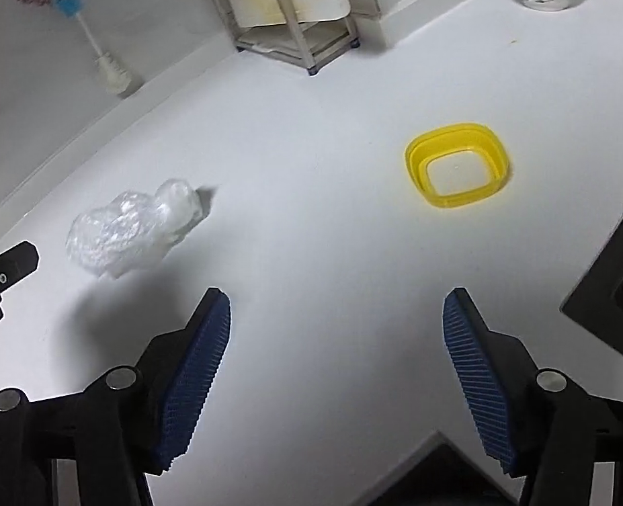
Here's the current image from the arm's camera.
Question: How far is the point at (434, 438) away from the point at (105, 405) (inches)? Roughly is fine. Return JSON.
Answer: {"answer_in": 7}

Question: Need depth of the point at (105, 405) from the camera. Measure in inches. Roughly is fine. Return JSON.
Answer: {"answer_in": 3}

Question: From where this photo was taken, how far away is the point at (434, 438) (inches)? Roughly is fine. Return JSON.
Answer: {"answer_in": 8}

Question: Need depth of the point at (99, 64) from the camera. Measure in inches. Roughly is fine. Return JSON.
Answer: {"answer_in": 20}

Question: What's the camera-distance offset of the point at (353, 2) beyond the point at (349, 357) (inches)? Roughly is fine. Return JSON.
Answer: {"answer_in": 7}

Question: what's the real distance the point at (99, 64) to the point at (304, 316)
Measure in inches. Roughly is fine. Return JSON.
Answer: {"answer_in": 19}

